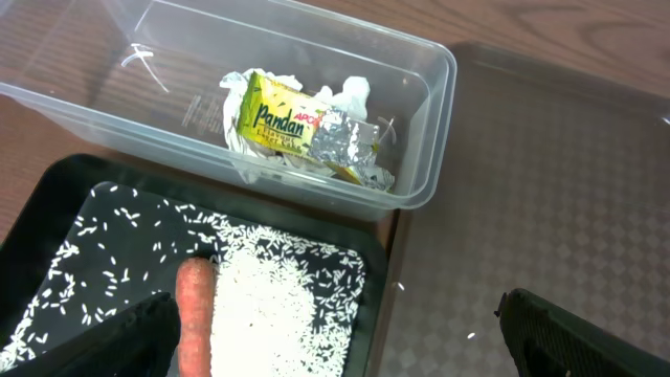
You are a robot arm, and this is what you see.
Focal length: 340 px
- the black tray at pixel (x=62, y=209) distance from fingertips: 28.3 cm
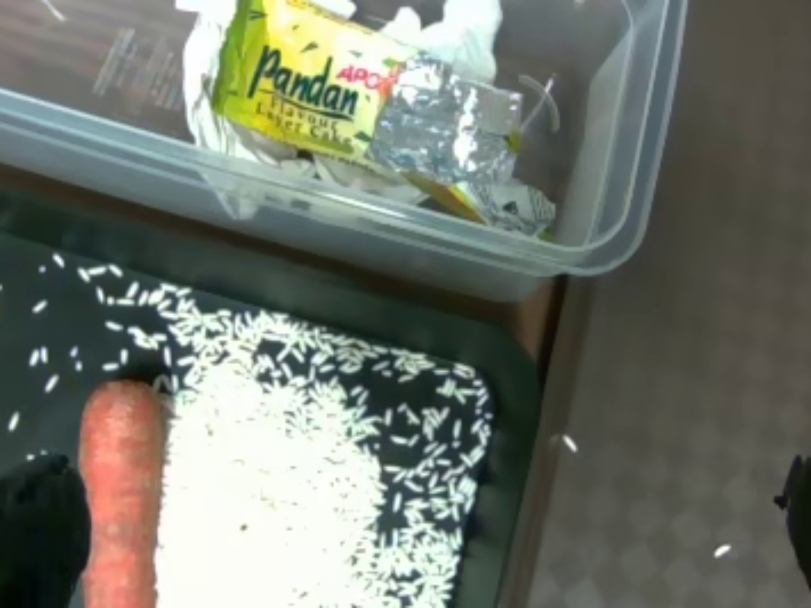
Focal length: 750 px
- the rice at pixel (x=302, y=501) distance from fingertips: 19.6 cm
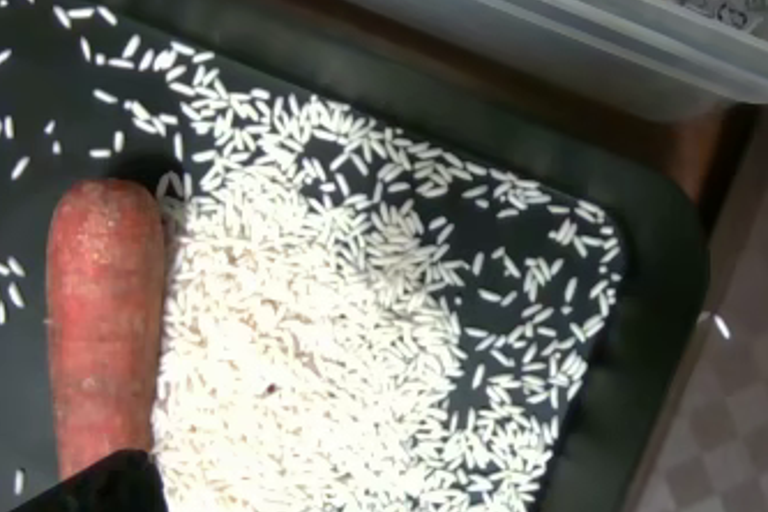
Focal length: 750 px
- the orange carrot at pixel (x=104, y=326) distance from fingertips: 12.5 cm
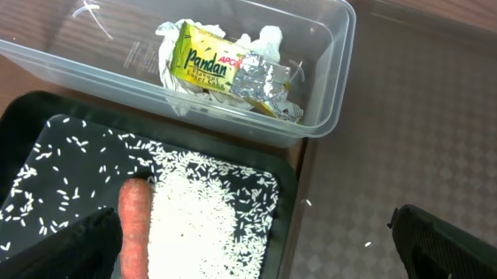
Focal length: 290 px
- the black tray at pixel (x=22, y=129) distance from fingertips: 28.1 cm
